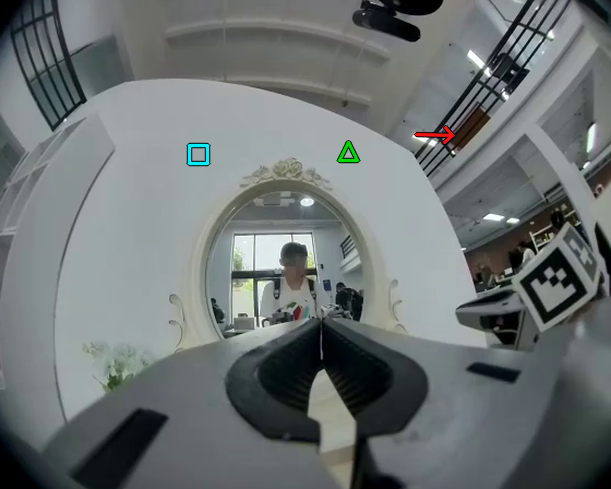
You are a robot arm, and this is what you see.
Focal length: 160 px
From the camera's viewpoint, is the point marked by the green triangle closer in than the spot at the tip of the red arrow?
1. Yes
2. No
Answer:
1
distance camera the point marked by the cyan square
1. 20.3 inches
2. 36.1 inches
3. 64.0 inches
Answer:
1
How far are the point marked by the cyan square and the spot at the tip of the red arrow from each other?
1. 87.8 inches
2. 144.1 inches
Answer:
2
